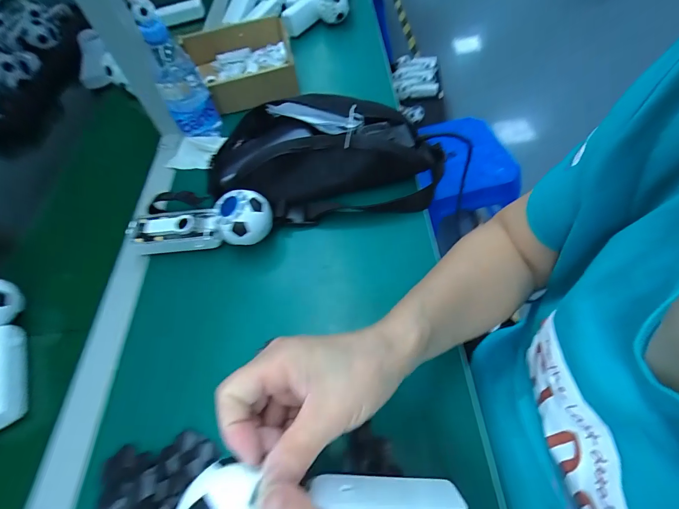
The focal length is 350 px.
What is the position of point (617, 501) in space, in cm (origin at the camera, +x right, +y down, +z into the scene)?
(14.6, 13.0, 18.1)

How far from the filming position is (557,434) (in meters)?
0.235

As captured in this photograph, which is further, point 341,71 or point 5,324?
point 341,71

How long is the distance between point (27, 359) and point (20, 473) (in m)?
0.203

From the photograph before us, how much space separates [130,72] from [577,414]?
0.628 metres

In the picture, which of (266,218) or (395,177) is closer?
(266,218)

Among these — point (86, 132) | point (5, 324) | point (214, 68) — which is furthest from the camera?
point (86, 132)

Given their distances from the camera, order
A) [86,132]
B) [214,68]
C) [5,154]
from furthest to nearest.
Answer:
1. [86,132]
2. [5,154]
3. [214,68]

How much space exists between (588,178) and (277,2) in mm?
818

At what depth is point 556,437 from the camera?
9.24 inches

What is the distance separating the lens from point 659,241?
0.580 feet

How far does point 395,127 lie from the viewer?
0.434 m

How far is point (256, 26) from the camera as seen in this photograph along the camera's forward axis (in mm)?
683

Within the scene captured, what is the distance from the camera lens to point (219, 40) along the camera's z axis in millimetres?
682

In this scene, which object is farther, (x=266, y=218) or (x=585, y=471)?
(x=266, y=218)

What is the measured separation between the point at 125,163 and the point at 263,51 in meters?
0.485

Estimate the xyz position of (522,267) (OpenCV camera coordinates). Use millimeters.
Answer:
(161, 12, 303)

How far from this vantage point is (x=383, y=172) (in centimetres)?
42.8

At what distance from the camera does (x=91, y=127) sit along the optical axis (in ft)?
2.680

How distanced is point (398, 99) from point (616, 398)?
146.1 centimetres

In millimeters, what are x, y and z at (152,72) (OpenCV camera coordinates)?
(-261, -254, 483)

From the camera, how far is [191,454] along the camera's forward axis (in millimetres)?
295

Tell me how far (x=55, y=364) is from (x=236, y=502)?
0.369 metres
